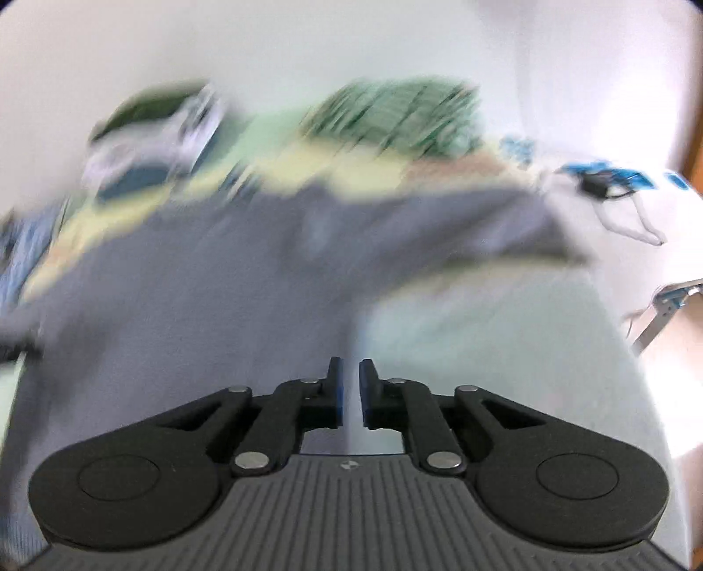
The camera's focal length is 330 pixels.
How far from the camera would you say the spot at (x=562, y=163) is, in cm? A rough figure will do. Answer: About 60 centimetres.
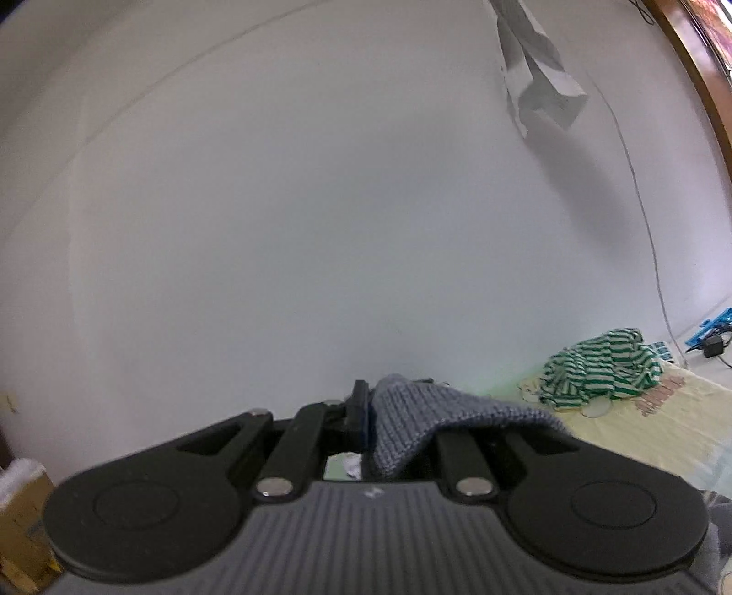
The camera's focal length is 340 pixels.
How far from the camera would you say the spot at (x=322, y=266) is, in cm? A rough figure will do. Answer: About 75 centimetres.
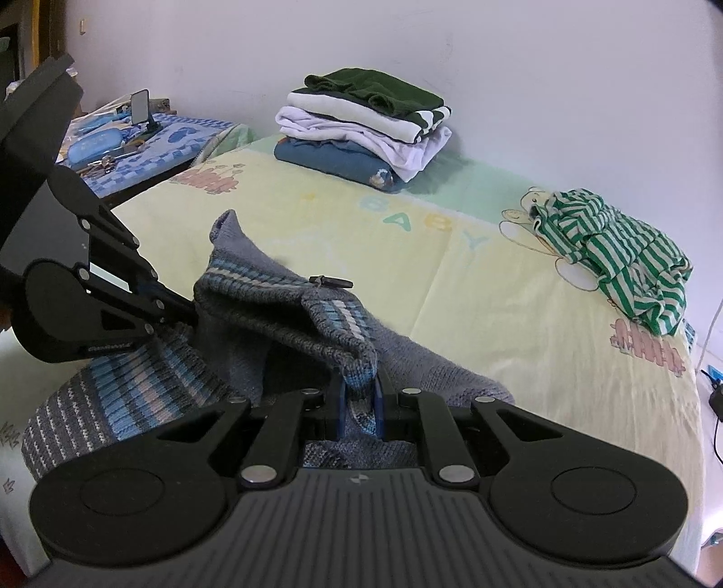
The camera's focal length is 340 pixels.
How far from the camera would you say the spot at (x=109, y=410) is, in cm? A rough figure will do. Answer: About 15 centimetres.
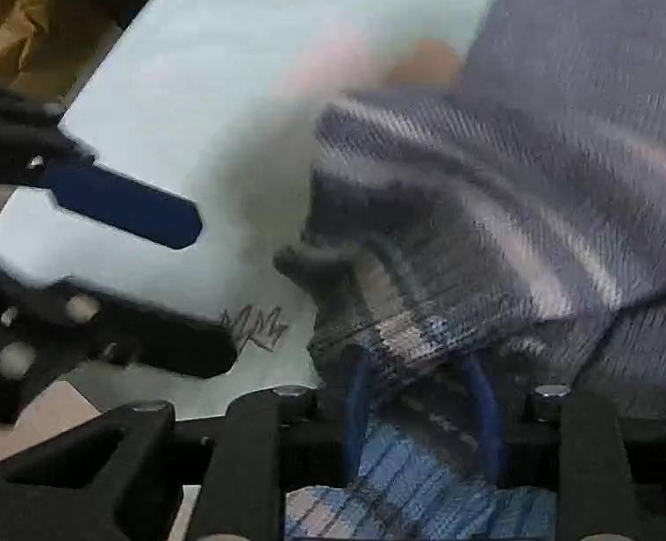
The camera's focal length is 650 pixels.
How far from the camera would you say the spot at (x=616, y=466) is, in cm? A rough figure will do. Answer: About 7 centimetres.
